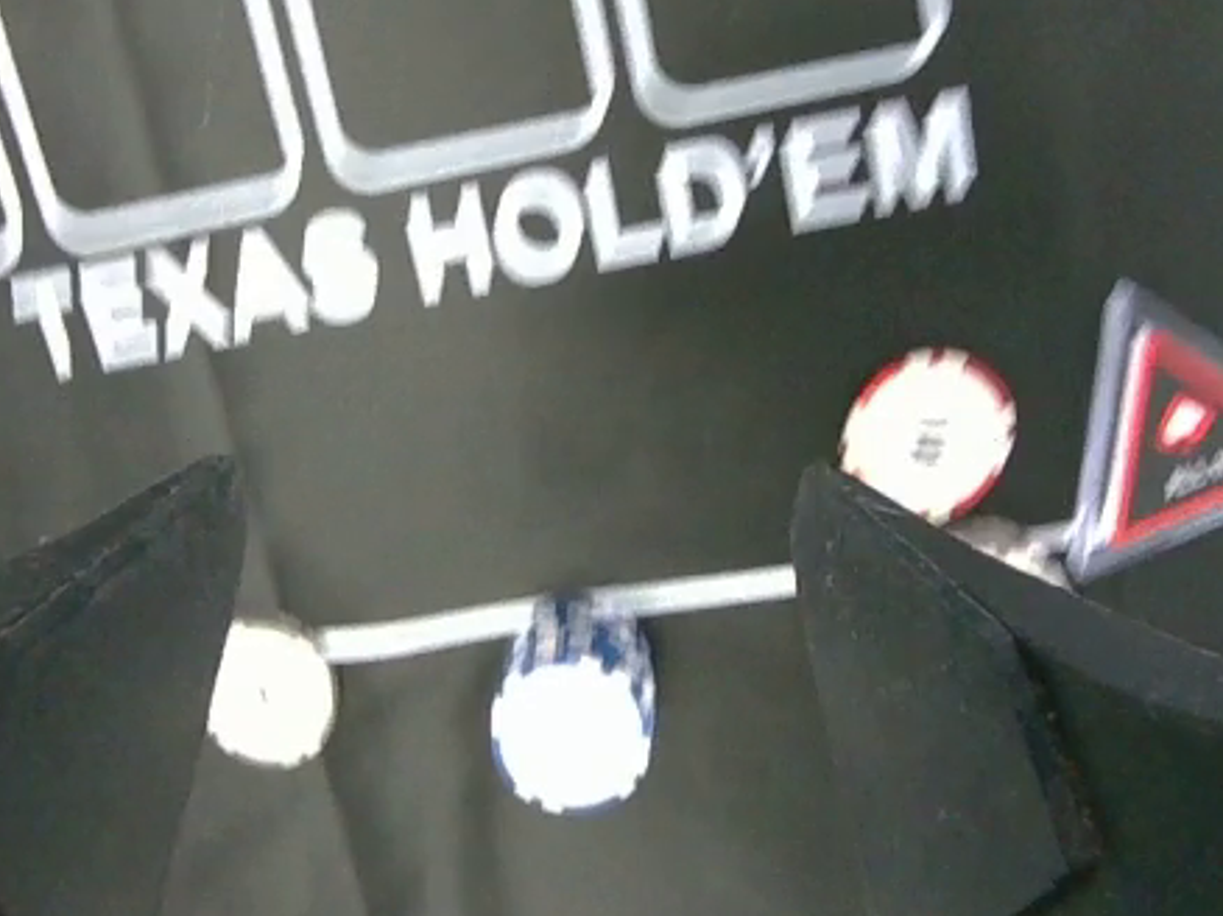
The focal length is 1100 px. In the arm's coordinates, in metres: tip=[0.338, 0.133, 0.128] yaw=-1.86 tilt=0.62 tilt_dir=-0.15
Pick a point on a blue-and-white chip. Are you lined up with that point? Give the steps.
Blue-and-white chip: pixel (576, 707)
Spot straight below the gripper: (580, 292)
Gap right in the image ≈ 0.002 m
Gap up in the image ≈ -0.102 m
Image right, in the arm's axes = (cos(yaw), sin(yaw)) = (cos(-1.86), sin(-1.86)) = (-0.285, -0.958)
Image up, in the arm's axes = (-sin(yaw), cos(yaw)) = (0.958, -0.285)
Move = gap right · image right + gap up · image up = 0.002 · (-0.285, -0.958) + (-0.102) · (0.958, -0.285) = (-0.098, 0.027) m
Target = tip + move = (0.338, 0.133) + (-0.098, 0.027) = (0.240, 0.160) m
Distance to move = √((-0.098)² + 0.027²) = 0.102 m
Lined up (within 0.02 m)? 0.102 ≥ 0.02, so no
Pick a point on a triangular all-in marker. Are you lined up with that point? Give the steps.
Triangular all-in marker: pixel (1202, 442)
Spot straight below the gripper: (580, 292)
Gap right in the image ≈ 0.151 m
Gap up in the image ≈ -0.031 m
Image right, in the arm's axes = (cos(yaw), sin(yaw)) = (cos(-1.86), sin(-1.86)) = (-0.285, -0.958)
Image up, in the arm's axes = (-sin(yaw), cos(yaw)) = (0.958, -0.285)
Move = gap right · image right + gap up · image up = 0.151 · (-0.285, -0.958) + (-0.031) · (0.958, -0.285) = (-0.073, -0.136) m
Target = tip + move = (0.338, 0.133) + (-0.073, -0.136) = (0.265, -0.003) m
Distance to move = √((-0.073)² + (-0.136)²) = 0.154 m
Lined up (within 0.02 m)? 0.154 ≥ 0.02, so no
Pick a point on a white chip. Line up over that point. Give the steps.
White chip: pixel (934, 423)
Spot straight below the gripper: (580, 292)
Gap right in the image ≈ 0.088 m
Gap up in the image ≈ -0.029 m
Image right, in the arm's axes = (cos(yaw), sin(yaw)) = (cos(-1.86), sin(-1.86)) = (-0.285, -0.958)
Image up, in the arm's axes = (-sin(yaw), cos(yaw)) = (0.958, -0.285)
Move = gap right · image right + gap up · image up = 0.088 · (-0.285, -0.958) + (-0.029) · (0.958, -0.285) = (-0.053, -0.076) m
Target = tip + move = (0.338, 0.133) + (-0.053, -0.076) = (0.285, 0.057) m
Distance to move = √((-0.053)² + (-0.076)²) = 0.093 m
Lined up to begin with (within 0.02 m)? 0.093 ≥ 0.02, so no
